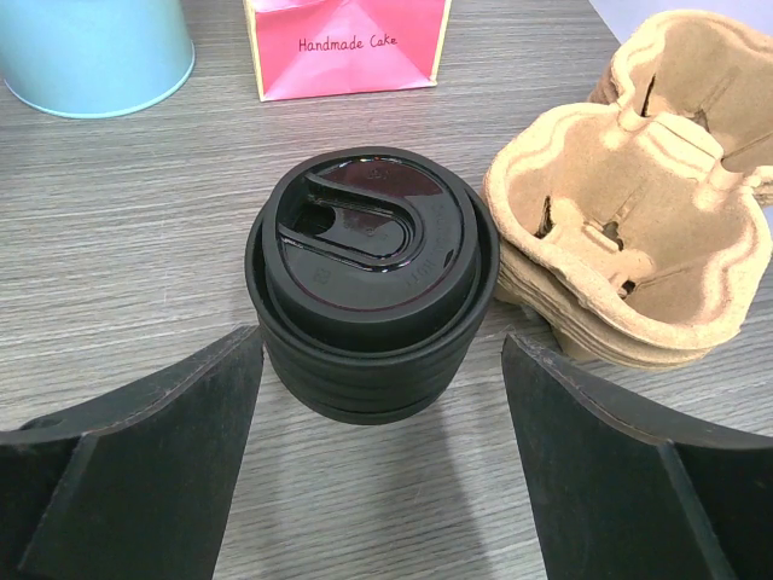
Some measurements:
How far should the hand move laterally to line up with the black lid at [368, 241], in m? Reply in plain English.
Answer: Looks like 0.004 m to the left.
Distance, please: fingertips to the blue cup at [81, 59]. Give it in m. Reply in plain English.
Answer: Approximately 0.218 m.
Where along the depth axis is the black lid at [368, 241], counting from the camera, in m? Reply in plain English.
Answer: Its depth is about 0.154 m.
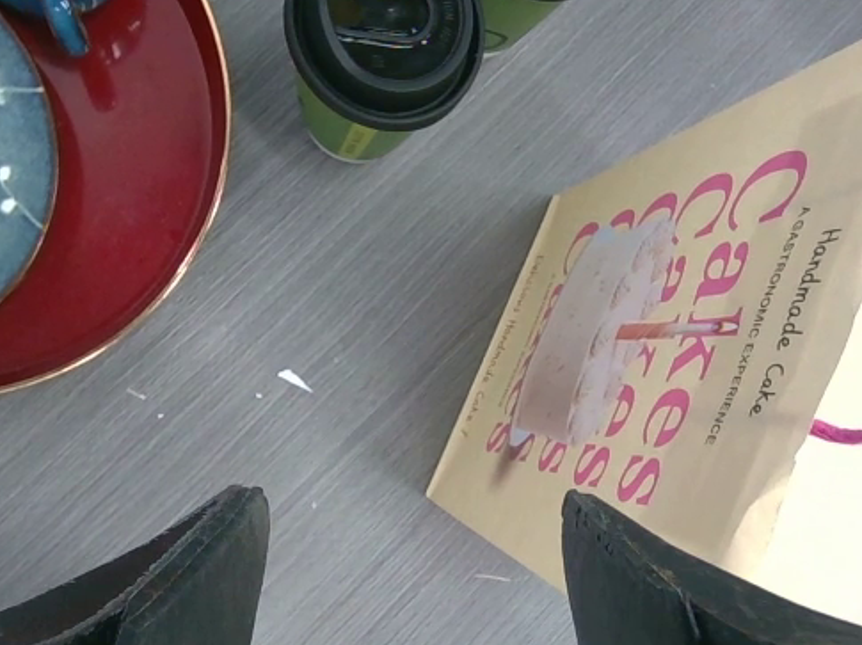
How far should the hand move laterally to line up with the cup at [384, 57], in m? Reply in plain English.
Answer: Looks like 0.013 m to the left.
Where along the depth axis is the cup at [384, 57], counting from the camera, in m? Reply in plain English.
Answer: Its depth is about 0.294 m.
